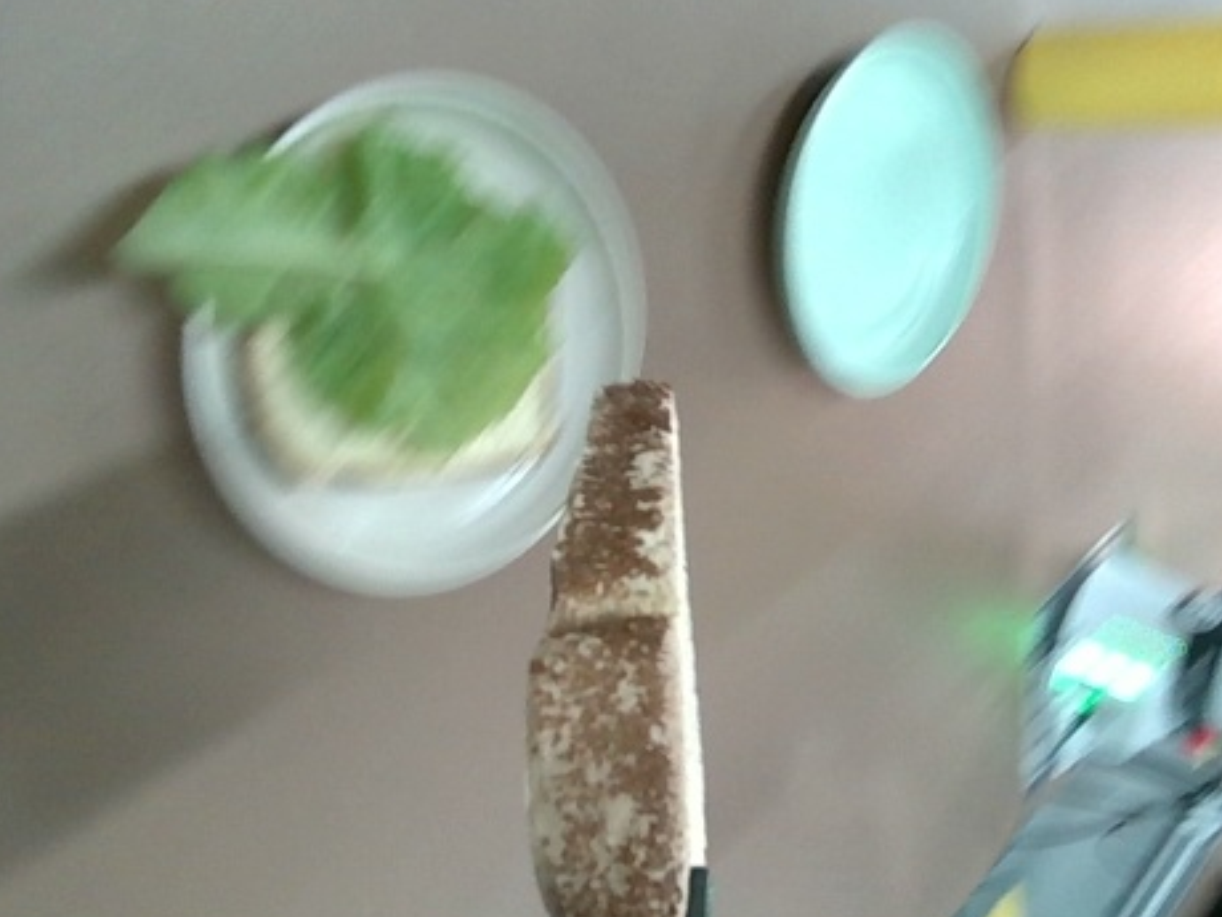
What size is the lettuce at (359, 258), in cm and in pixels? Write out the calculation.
Actual size ≈ 15.2 cm
Edges: (212, 156), (533, 379)
Size in the image = √((533 − 212)² + (379 − 156)²) = 391 px
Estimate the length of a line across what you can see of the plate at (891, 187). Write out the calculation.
Actual size ≈ 20.7 cm
Edges: (888, 30), (888, 392)
Size in the image = 392 − 30 = 362 px
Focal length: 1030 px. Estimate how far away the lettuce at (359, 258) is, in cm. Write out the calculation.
Depth = focal length × actual size / size in the image = 1030 × 15.2 / 391 = 40.0 cm
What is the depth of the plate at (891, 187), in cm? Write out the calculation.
Depth = focal length × actual size / size in the image = 1030 × 20.7 / 362 = 58.9 cm
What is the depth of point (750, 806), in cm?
70.4
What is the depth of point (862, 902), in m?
0.864
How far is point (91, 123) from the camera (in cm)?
33.2
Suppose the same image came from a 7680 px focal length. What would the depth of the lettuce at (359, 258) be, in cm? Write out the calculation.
Depth = focal length × actual size / size in the image = 7680 × 15.2 / 391 = 298.6 cm
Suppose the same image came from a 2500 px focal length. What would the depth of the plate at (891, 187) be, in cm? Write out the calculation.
Depth = focal length × actual size / size in the image = 2500 × 20.7 / 362 = 143.0 cm
